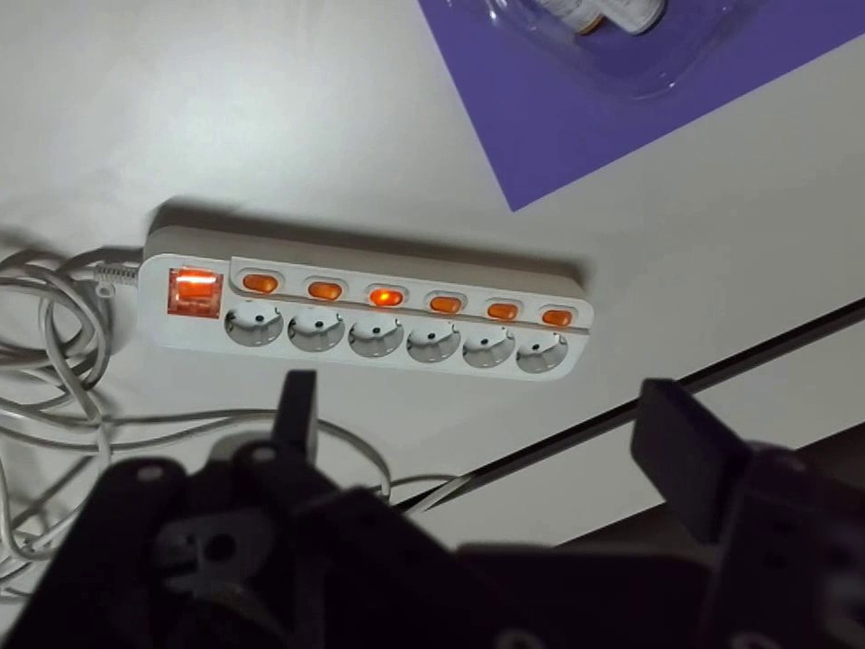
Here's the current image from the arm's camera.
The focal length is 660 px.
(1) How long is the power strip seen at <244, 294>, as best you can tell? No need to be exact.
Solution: approximately 31 cm
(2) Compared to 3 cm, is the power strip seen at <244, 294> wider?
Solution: yes
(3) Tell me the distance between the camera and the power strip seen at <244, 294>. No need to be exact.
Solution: approximately 43 cm
